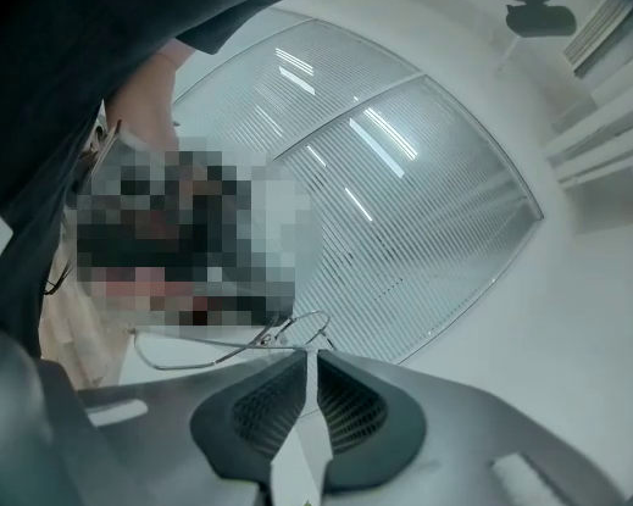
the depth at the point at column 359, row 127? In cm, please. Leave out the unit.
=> 73.2
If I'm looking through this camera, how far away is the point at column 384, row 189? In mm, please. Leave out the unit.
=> 700
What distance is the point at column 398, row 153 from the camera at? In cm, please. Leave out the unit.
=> 70.4
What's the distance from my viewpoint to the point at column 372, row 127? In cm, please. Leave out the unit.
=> 72.8
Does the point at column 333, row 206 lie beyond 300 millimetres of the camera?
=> yes
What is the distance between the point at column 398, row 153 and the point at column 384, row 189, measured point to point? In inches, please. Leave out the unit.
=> 7.5
